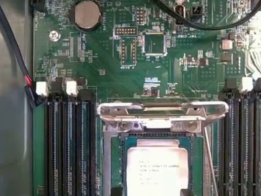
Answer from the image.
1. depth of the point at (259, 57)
19.2 cm
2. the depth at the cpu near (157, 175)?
18.1 cm
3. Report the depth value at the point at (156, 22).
19.9 cm
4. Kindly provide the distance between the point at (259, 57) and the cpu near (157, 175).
11.2 cm
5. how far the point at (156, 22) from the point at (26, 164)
14.0 cm
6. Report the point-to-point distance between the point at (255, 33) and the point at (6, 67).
17.2 cm
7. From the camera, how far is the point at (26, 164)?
18.8 cm
